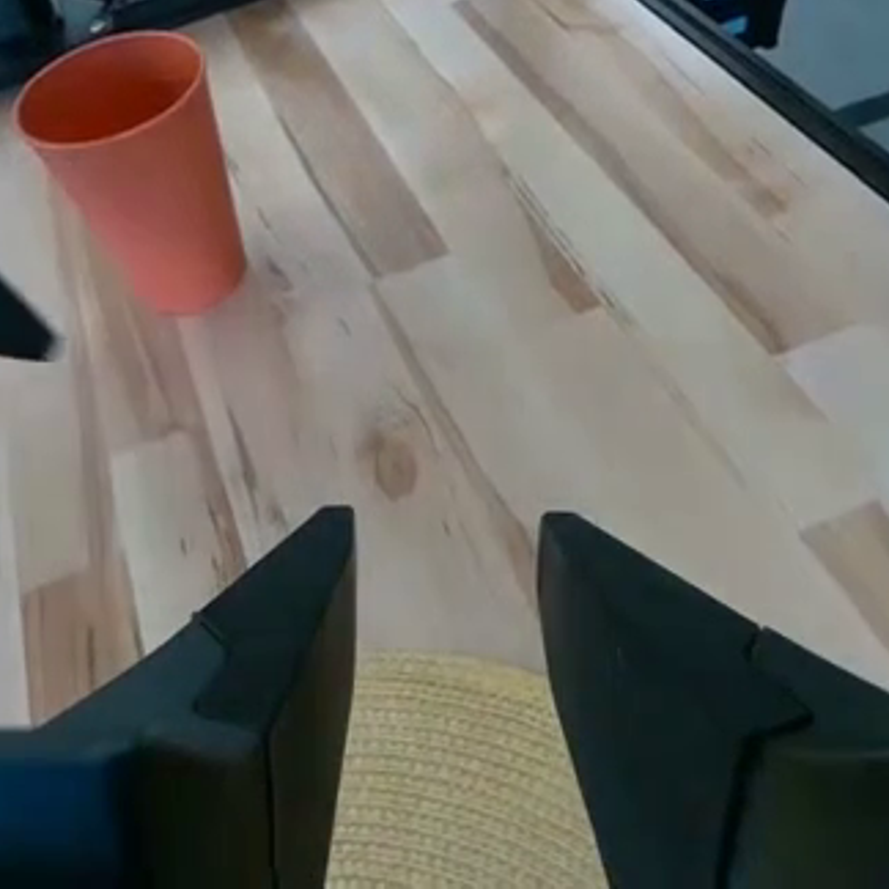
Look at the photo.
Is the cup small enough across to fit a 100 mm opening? yes
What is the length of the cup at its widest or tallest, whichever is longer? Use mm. 122 mm.
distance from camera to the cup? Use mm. The camera is 356 mm from the cup.
